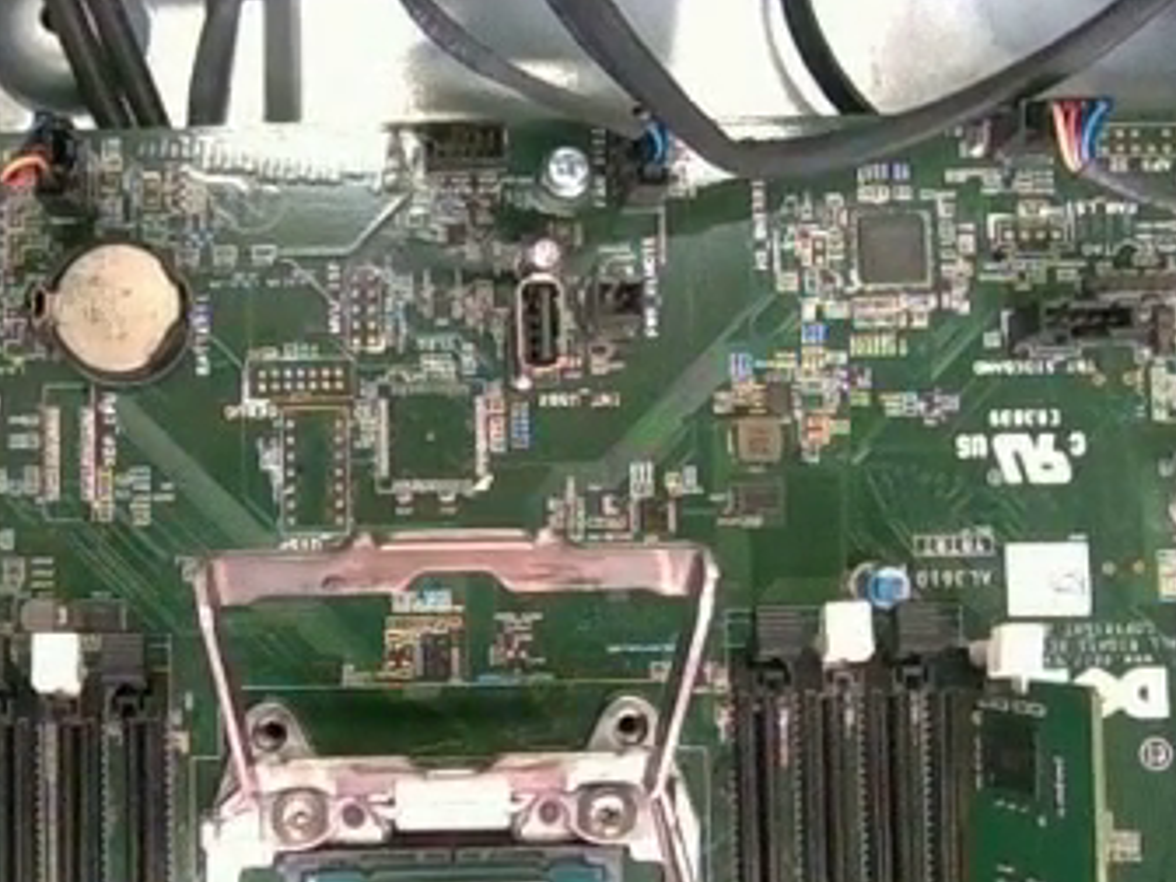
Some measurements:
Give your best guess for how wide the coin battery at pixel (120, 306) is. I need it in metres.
0.022
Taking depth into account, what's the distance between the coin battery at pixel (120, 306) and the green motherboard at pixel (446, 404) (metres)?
0.053
